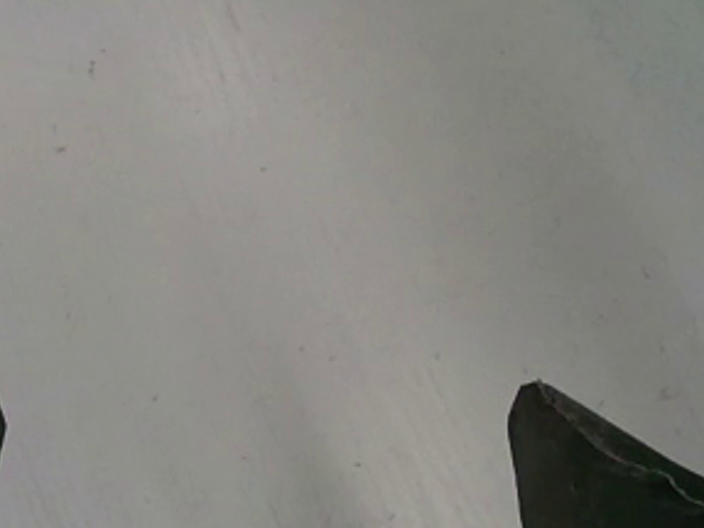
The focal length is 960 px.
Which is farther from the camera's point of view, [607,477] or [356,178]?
[356,178]

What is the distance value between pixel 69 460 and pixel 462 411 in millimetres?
125

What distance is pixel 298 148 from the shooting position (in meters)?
0.333

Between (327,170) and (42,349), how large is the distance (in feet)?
0.369

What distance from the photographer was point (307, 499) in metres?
0.295

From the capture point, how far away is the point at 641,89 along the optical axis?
1.124 feet

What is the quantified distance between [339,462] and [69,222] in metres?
0.122

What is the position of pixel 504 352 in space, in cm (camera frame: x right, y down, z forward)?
(4.8, 2.8, 31.2)

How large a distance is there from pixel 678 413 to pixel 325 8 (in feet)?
0.606

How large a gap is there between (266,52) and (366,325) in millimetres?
107

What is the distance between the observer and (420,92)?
1.119ft

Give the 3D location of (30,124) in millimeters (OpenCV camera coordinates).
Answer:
(-114, -49, 335)

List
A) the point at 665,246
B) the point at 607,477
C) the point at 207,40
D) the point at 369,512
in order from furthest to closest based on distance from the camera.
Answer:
1. the point at 207,40
2. the point at 665,246
3. the point at 369,512
4. the point at 607,477

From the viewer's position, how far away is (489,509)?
0.295m

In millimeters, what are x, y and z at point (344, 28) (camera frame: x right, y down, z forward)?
(-3, -84, 349)

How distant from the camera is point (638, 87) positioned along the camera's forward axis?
1.124 ft

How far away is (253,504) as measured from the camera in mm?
294

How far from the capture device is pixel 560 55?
34.7cm

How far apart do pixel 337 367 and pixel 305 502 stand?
0.044 meters

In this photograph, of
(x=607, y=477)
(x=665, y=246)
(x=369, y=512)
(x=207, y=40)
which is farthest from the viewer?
(x=207, y=40)

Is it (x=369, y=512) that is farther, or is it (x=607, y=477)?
(x=369, y=512)

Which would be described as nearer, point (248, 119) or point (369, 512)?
point (369, 512)

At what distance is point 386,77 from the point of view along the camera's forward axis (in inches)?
13.50
